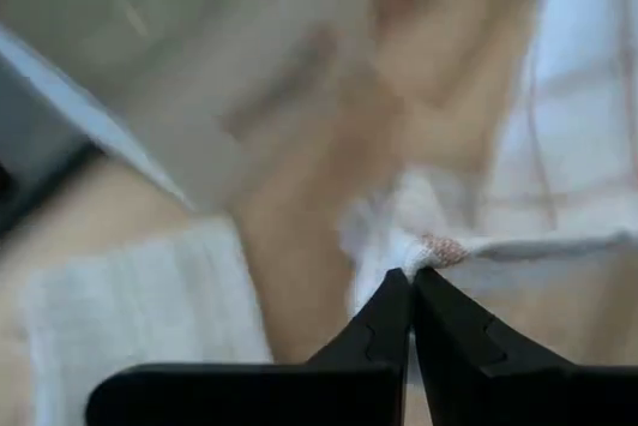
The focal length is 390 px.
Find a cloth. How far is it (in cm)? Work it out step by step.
Pixel: (152, 301)
Opposite edges: (31, 359), (254, 293)
Size in the image = sqrt((254 - 31)^2 + (359 - 293)^2) = 233 px
Actual size: about 20.1 cm
Depth = focal length * actual size / size in the image = 390 * 20.1 / 233 = 33.6 cm
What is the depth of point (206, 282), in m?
0.371
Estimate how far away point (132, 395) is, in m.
0.034
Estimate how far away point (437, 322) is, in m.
0.076
